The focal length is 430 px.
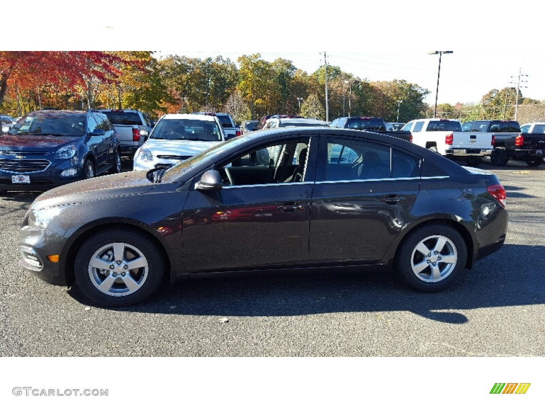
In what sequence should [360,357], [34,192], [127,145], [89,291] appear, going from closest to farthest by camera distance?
1. [360,357]
2. [89,291]
3. [34,192]
4. [127,145]

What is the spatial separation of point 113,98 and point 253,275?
3382cm

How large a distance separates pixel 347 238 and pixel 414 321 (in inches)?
36.9

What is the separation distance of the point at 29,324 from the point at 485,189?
4.40 meters

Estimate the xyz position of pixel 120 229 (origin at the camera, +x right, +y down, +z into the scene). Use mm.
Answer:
(-1341, 228, 3840)

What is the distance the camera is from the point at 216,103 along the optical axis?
66.7 m

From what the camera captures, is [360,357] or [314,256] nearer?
[360,357]

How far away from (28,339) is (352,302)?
2.75m

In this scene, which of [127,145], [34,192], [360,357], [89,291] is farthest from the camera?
[127,145]

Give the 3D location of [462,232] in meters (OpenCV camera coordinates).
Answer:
(1.93, 0.29, 4.41)

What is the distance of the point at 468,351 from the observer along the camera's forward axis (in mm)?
3285

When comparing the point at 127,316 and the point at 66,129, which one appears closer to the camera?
the point at 127,316

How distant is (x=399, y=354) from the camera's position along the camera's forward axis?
324 cm

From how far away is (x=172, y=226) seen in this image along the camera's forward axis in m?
3.83

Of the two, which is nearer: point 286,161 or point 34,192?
point 286,161

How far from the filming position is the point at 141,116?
1723 cm

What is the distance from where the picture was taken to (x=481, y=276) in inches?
190

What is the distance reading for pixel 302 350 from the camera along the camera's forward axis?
3.26 metres

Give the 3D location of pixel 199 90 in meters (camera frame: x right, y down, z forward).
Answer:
(-10.66, -16.63, 63.38)

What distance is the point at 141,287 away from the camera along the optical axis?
391 cm

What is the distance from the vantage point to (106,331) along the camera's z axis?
137 inches

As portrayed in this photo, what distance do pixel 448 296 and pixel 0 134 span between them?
43.2 feet

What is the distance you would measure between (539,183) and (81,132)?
40.1ft
